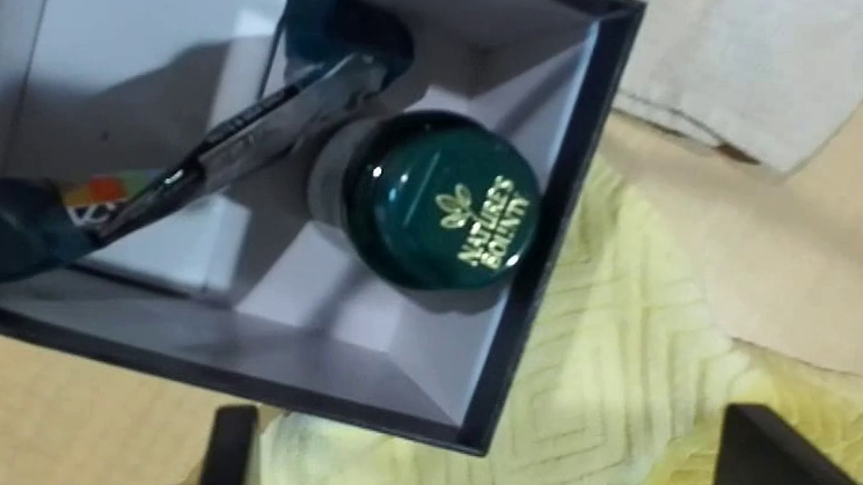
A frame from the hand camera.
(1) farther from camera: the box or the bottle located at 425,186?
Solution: the box
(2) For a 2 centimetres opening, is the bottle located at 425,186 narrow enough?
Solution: no
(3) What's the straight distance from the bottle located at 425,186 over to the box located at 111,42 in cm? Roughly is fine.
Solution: 14 centimetres
